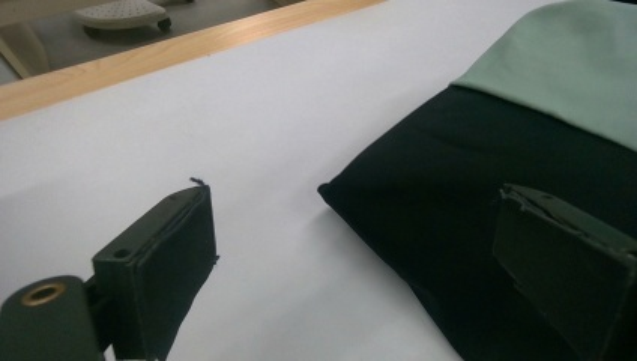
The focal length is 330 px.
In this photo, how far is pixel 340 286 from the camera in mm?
161

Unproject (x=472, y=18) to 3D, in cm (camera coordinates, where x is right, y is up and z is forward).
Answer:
(16.2, 17.1, 34.2)

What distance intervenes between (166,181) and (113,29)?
1.685 m

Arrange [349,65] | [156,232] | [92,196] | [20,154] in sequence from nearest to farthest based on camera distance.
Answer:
[156,232] → [92,196] → [20,154] → [349,65]

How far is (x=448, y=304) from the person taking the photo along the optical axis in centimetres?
14.5

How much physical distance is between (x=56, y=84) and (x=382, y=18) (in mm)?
328

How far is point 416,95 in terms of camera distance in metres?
0.258

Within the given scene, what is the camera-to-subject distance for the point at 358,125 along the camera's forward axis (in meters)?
0.236

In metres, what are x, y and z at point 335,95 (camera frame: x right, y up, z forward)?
(0.013, 0.067, 0.259)

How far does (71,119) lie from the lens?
242mm

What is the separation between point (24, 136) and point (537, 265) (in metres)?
0.309

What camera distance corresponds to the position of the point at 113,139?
228mm

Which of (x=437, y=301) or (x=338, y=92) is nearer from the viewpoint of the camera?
(x=437, y=301)

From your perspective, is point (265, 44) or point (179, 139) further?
point (265, 44)

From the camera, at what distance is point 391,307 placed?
154 mm

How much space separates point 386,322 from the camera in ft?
0.492

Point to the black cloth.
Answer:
[464,196]

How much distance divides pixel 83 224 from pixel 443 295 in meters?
0.196
